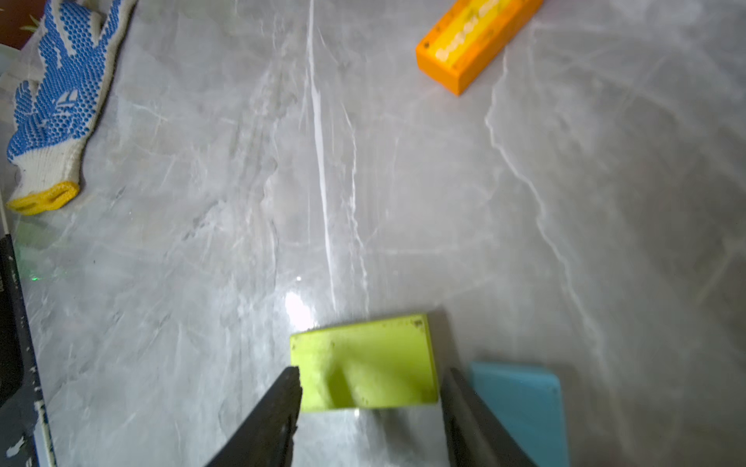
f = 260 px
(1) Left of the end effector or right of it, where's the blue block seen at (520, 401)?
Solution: Right.
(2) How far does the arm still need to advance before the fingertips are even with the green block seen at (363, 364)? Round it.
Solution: 1cm.
